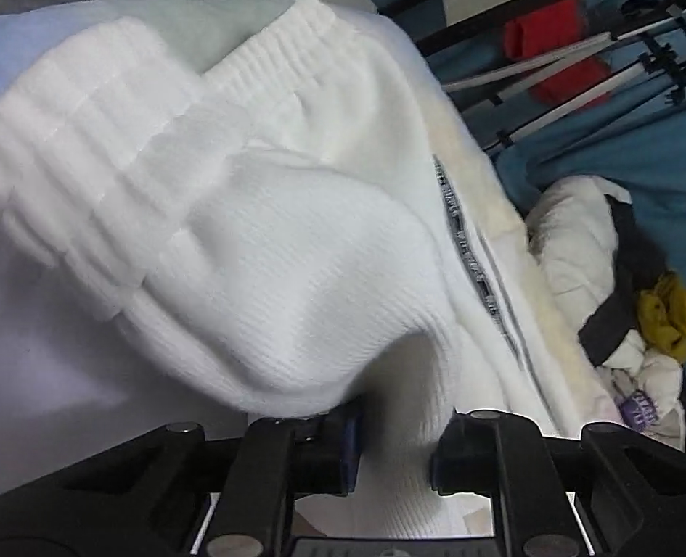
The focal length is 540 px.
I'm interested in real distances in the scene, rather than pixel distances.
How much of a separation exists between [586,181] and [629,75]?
31.3 centimetres

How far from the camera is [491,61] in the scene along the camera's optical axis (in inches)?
57.86

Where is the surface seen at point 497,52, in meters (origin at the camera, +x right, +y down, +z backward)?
(0.443, -0.661, -1.447)

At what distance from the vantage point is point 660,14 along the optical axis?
1068 millimetres

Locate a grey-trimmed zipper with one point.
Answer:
(478,265)

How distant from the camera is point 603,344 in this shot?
46.13 inches

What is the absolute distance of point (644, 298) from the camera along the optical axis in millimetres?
1254

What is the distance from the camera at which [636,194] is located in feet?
4.890

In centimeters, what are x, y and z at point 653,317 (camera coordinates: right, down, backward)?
(78.8, 10.5, -122.6)

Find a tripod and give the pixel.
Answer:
(587, 100)

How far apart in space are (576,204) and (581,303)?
26.7 centimetres

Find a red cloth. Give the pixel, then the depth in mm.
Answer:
(550,40), 1298 mm

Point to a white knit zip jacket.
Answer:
(282, 265)

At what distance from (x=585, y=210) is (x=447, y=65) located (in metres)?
0.612

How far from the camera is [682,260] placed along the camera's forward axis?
1.500 metres

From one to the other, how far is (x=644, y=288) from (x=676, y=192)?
38.0cm

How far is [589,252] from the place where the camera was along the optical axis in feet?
4.010

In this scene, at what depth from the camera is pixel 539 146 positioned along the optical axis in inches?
61.30
